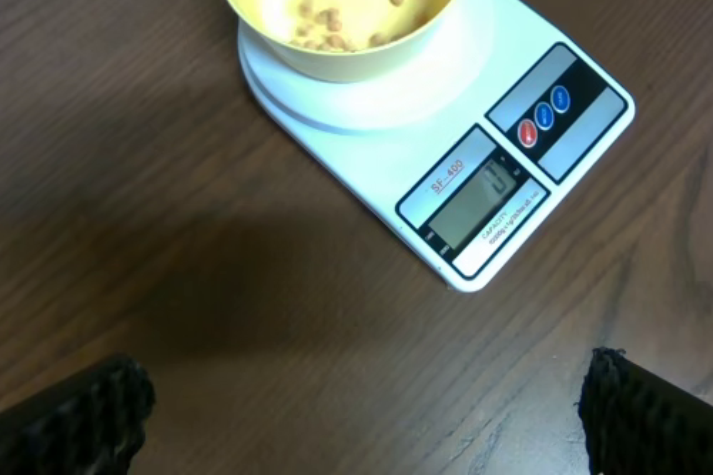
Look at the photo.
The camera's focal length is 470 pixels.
### If the end effector should aim straight at the white rectangular digital kitchen scale at [387, 131], what in-plane move is needed?
right 1.0 cm and up 0.5 cm

### Question for the scene: gripper goes 40 cm ahead in its facing direction — is the white rectangular digital kitchen scale at [387, 131] still beyond it?
(1) Yes (2) No
(2) No

### Looking at the image, how far left or right of the fingertips is the grey display at [488, 200]?
(1) right 6.4 cm (2) left 6.4 cm
(1) right 6.4 cm

### Looking down the gripper's axis, how far ahead of the tips is the grey display at [488, 200]?
(1) 29.3 cm (2) 15.4 cm (3) 4.2 cm (4) 8.1 cm
(2) 15.4 cm

